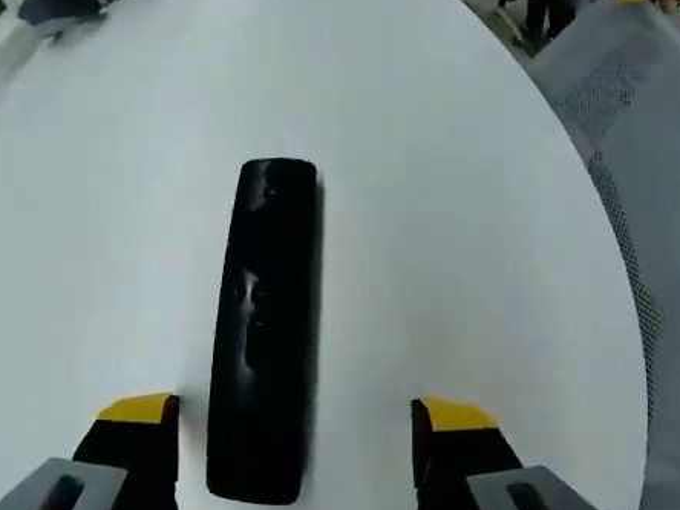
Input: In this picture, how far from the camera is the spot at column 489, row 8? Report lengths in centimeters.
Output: Approx. 160.1 centimeters.
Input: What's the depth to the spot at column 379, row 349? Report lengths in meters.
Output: Approx. 0.154 meters.
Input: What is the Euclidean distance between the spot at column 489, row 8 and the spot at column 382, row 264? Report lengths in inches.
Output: Approx. 97.2 inches.
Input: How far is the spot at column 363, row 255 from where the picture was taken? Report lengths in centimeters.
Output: Approx. 16.9 centimeters.
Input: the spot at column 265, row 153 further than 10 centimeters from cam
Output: Yes.
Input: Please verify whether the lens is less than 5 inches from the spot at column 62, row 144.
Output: No.
